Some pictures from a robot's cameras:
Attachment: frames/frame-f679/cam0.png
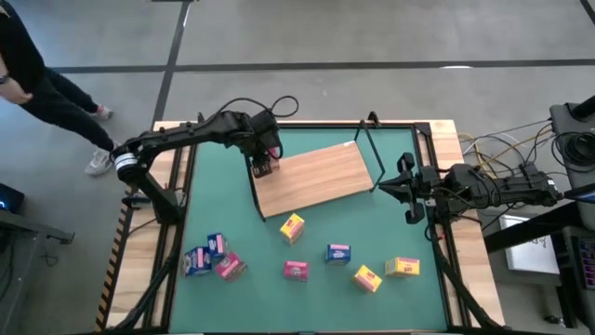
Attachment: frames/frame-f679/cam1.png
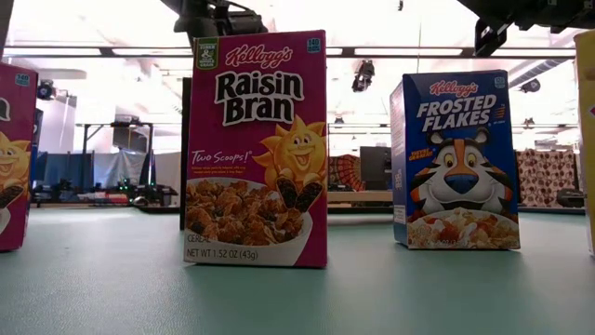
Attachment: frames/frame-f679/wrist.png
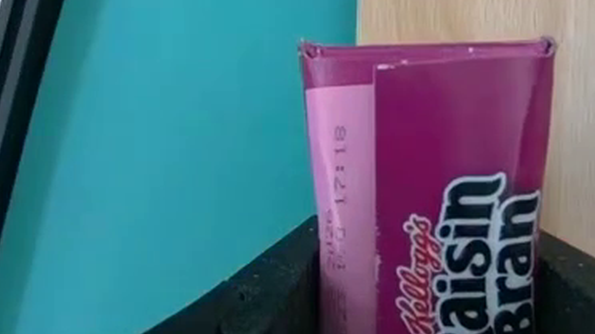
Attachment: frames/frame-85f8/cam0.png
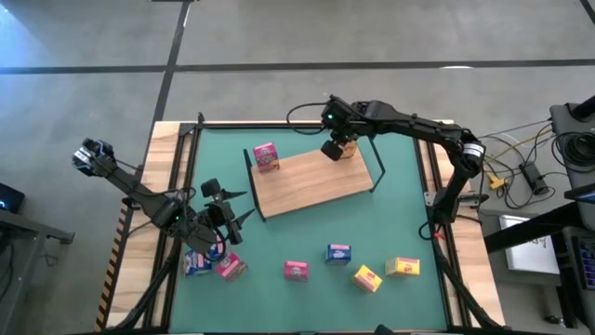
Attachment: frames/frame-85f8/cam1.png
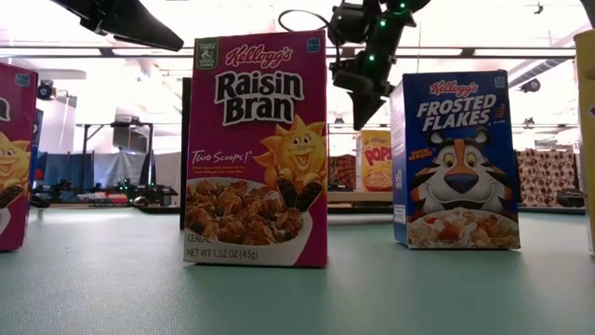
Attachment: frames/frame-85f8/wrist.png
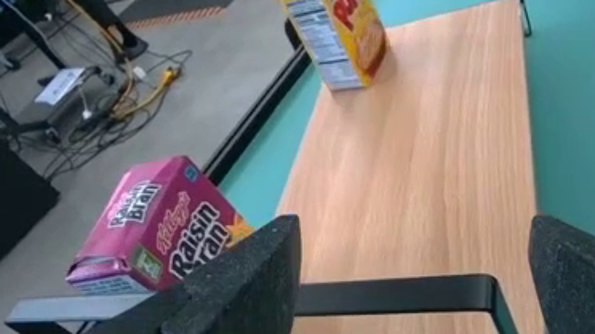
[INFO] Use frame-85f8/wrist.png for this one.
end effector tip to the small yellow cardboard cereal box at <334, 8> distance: 358 mm.
